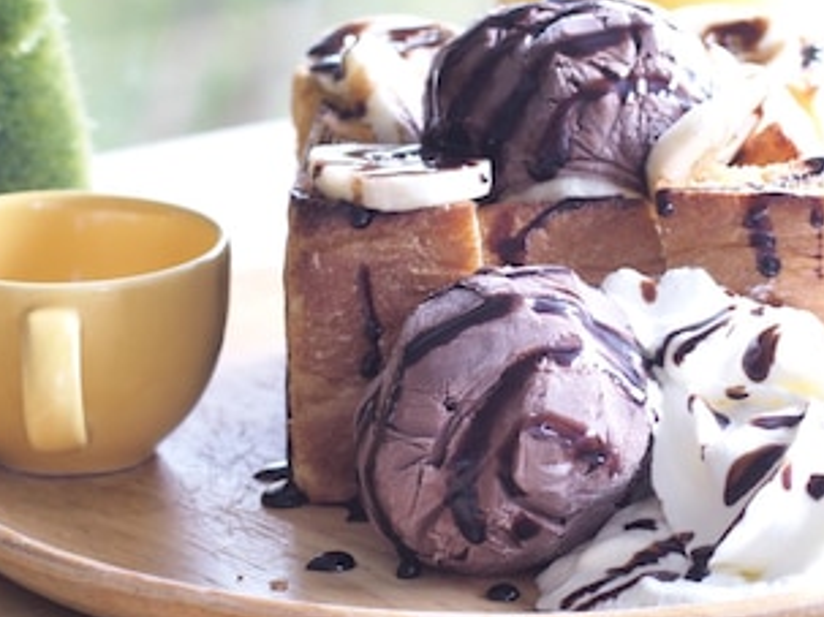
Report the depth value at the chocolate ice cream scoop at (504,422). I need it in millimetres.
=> 673mm, roughly.
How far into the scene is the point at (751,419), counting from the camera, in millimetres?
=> 690mm from the camera.
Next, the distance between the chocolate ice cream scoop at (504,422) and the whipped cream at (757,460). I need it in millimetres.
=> About 51mm.
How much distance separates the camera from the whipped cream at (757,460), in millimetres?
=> It's about 675mm away.
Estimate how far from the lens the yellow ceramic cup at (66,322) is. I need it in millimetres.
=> The yellow ceramic cup at (66,322) sits about 725mm away.
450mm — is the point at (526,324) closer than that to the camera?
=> no
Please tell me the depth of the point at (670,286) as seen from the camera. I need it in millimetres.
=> 724mm.
